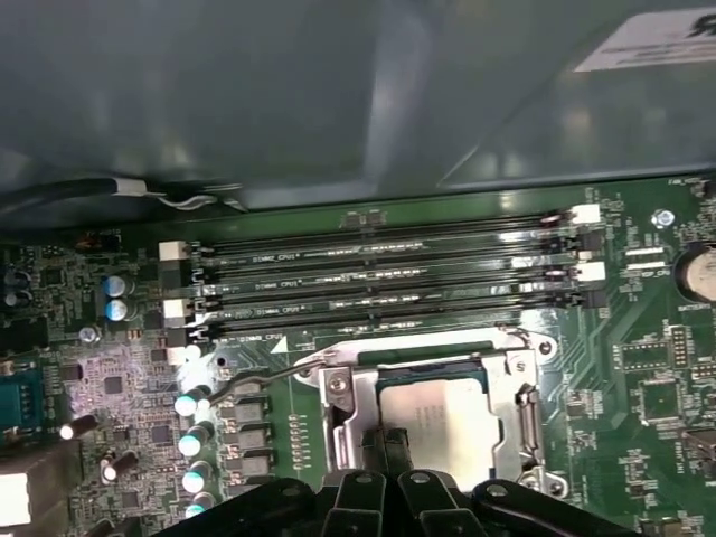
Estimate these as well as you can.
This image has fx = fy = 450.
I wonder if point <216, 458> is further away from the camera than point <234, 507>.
Yes.
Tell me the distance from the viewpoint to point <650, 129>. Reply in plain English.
Close to 11.3 cm.
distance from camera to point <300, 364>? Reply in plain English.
It's roughly 17.4 cm from the lens.
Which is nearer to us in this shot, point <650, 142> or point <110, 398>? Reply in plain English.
Point <650, 142>, I think.
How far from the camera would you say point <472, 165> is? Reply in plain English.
Somewhere near 13.9 cm.
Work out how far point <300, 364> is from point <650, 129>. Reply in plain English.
About 13.6 cm.
